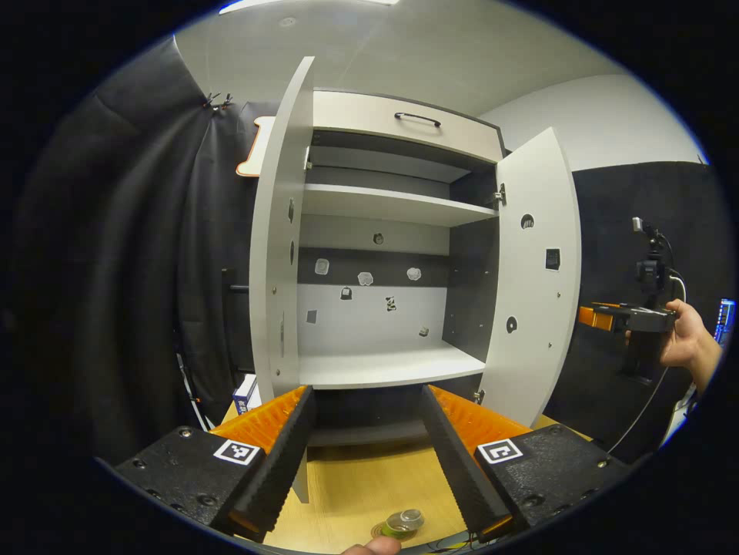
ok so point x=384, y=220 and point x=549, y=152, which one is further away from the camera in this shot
Point x=384, y=220.
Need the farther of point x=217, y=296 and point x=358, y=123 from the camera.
Point x=217, y=296.
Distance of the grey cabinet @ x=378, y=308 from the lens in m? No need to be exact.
0.74 m.
